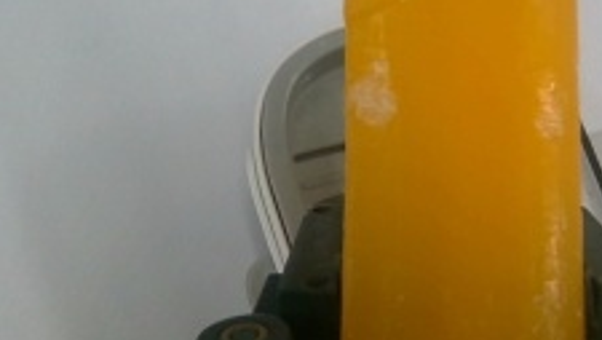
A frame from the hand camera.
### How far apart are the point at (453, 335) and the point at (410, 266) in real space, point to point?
1.0 cm

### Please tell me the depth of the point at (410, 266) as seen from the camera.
6.9 cm

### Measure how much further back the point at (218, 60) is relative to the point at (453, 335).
15.1 cm

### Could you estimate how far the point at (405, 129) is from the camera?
7.0 cm

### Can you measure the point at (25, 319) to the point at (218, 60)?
10.9 cm

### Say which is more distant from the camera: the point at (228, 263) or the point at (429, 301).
The point at (228, 263)

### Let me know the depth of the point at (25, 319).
20.6 cm

